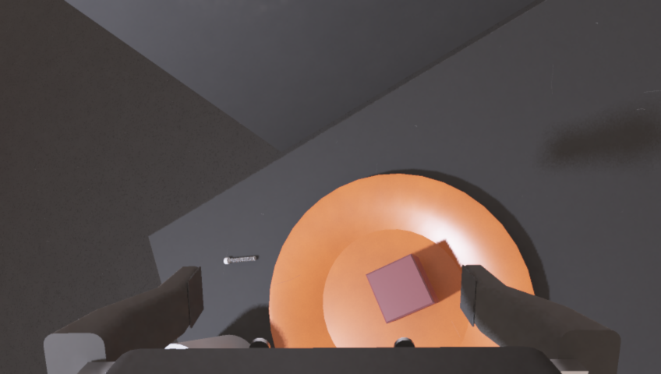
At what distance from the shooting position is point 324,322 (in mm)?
353

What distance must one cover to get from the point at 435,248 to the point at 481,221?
42 mm

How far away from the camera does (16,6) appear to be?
5.541 feet

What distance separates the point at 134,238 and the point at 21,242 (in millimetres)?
459

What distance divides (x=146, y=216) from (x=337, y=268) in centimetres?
102.3

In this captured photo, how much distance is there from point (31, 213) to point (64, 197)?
14.2cm

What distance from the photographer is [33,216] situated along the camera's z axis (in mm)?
1385

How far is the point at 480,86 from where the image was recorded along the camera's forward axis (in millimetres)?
359

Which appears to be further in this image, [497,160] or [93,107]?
[93,107]

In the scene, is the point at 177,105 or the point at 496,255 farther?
the point at 177,105

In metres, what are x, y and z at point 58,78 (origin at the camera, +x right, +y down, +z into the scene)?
(-0.963, -0.384, 1.504)

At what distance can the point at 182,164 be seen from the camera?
123.1cm

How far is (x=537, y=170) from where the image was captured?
1.081ft

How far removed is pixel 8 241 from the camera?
4.578 ft

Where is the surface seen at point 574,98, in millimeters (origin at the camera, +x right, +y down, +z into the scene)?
(191, -69, 332)

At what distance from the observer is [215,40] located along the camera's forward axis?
707mm

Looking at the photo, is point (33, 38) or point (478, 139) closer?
point (478, 139)
